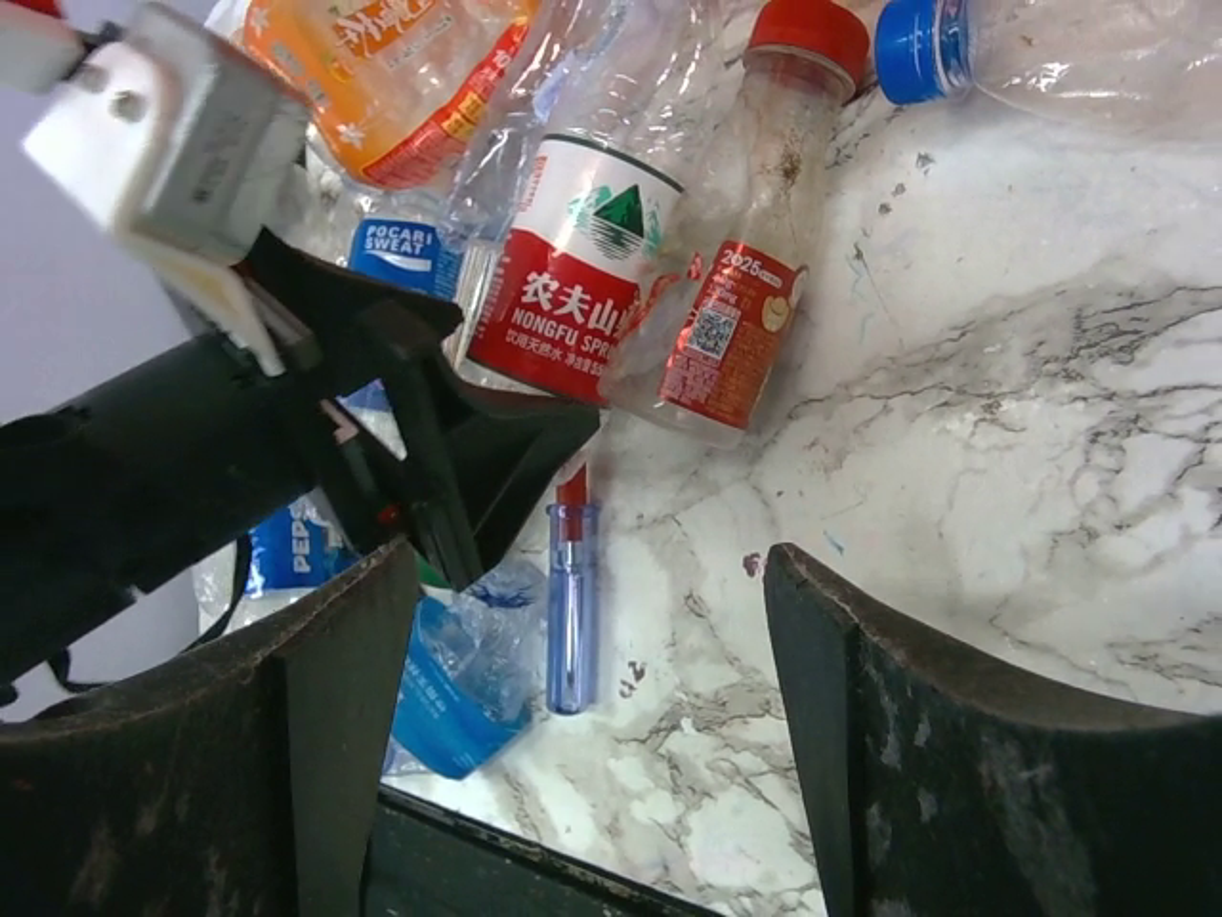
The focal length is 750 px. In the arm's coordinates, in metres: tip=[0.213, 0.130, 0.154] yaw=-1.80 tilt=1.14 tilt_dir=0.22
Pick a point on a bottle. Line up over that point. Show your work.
Bottle: at (697, 352)
Where the gripper would land: (899, 544)
Error right in the image ≈ -0.039 m
Error up in the image ≈ 0.063 m
Image right, in the arm's axes = (cos(yaw), sin(yaw)) = (cos(-1.80), sin(-1.80)) = (-0.227, -0.974)
Image up, in the arm's axes = (-sin(yaw), cos(yaw)) = (0.974, -0.227)
Move = error right × image right + error up × image up = -0.039 × (-0.227, -0.974) + 0.063 × (0.974, -0.227) = (0.070, 0.024) m
New position = tip + move = (0.213, 0.130) + (0.070, 0.024) = (0.283, 0.154) m
Length of the move = √(0.070² + 0.024²) = 0.074 m
Lined up before the move (within 0.02 m)? 0.074 ≥ 0.02, so no
